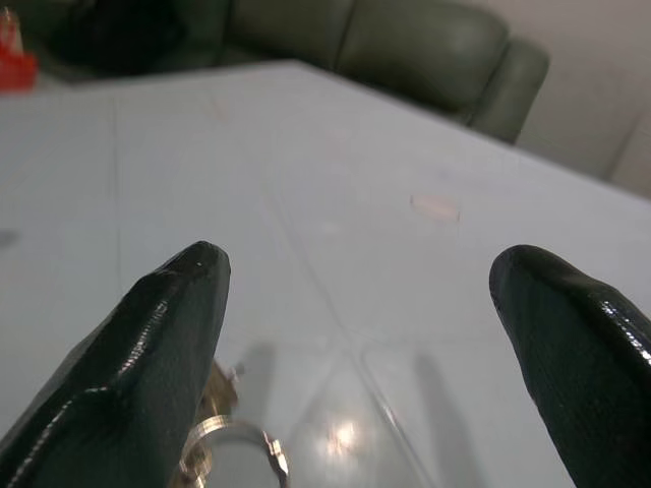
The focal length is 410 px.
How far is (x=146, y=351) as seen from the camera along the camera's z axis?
61 mm

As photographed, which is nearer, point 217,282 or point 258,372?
point 217,282

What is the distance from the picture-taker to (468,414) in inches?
7.72

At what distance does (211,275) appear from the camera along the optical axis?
0.085 meters

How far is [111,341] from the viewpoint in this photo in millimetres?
61

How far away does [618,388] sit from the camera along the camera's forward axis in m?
0.061

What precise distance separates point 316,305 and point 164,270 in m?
0.165

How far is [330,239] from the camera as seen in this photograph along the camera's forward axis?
304 mm

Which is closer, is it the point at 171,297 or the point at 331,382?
the point at 171,297

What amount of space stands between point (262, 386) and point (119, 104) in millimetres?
361

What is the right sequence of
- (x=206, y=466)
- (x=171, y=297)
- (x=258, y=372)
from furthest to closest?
(x=258, y=372) → (x=206, y=466) → (x=171, y=297)

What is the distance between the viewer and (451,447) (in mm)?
178

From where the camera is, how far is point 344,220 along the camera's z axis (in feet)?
1.098

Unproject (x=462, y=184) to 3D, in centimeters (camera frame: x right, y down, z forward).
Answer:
(16.1, -6.0, 48.3)

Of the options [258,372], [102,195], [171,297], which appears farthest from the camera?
[102,195]

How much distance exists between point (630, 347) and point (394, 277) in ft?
0.728

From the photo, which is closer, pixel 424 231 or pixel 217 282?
pixel 217 282

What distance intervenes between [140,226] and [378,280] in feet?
0.511

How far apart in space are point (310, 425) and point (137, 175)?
0.231 metres

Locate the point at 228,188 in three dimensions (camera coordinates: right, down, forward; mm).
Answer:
(-76, -38, 332)

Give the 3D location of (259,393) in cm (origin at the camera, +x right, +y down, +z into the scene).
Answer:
(-2.7, 6.8, 17.9)

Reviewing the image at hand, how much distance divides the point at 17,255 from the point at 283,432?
6.48 inches

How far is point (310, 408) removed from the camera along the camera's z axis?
0.588ft
